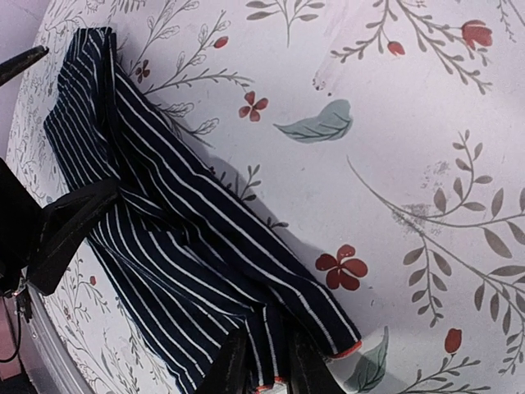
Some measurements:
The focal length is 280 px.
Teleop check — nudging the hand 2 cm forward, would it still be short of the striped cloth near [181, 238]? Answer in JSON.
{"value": true}

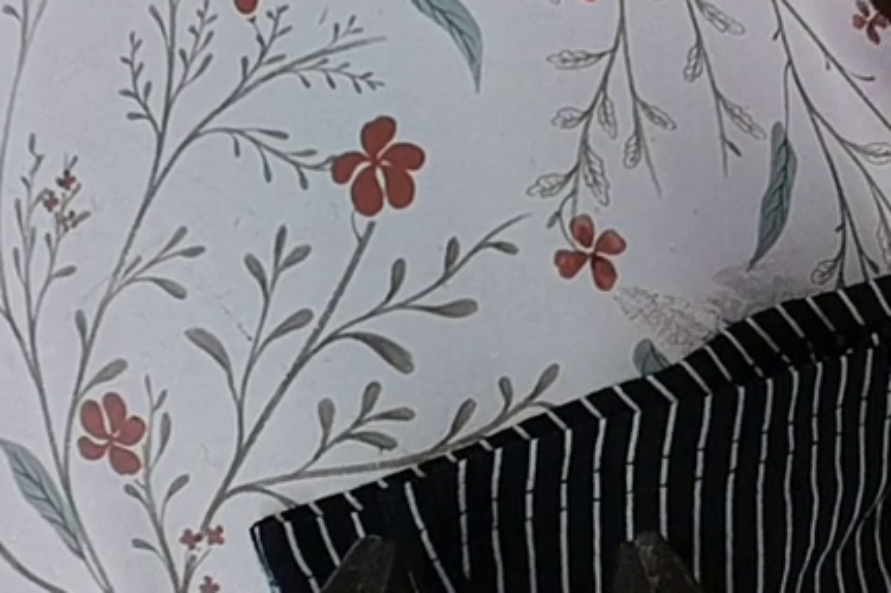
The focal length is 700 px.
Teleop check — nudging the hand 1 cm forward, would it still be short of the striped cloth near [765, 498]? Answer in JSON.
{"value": true}

